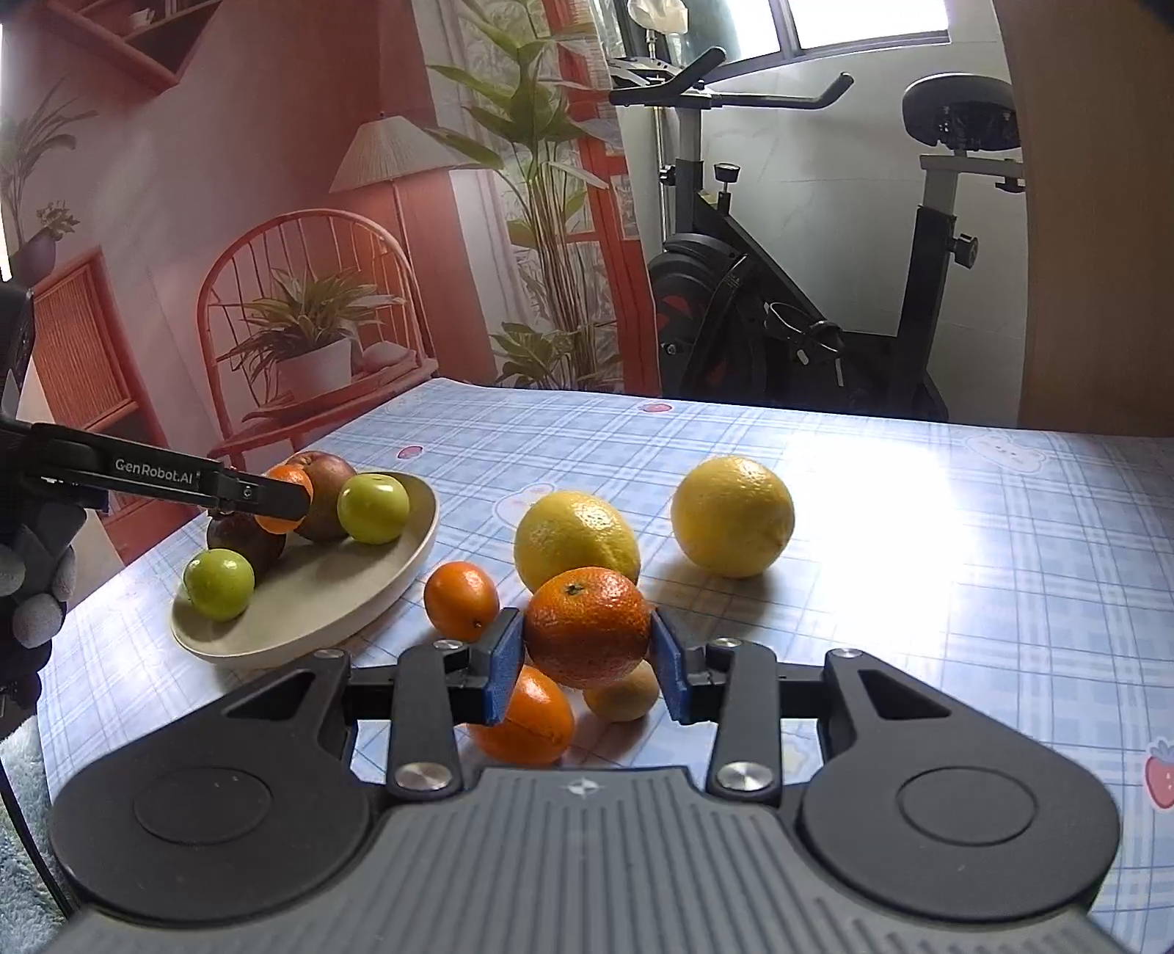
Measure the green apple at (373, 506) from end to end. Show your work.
Physical size: about 4.5 cm
Endpoints: (373, 472), (373, 544)
Apparent size = 544 - 472 = 72 px
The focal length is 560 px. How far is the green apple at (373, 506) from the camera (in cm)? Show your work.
Distance = focal length * physical size / apparent size = 560 * 4.5 / 72 = 35.0 cm
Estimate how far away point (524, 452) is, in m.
0.437
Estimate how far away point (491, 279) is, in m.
1.006
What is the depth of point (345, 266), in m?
0.863
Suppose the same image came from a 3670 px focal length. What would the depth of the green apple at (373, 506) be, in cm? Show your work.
Distance = focal length * physical size / apparent size = 3670 * 4.5 / 72 = 229.4 cm
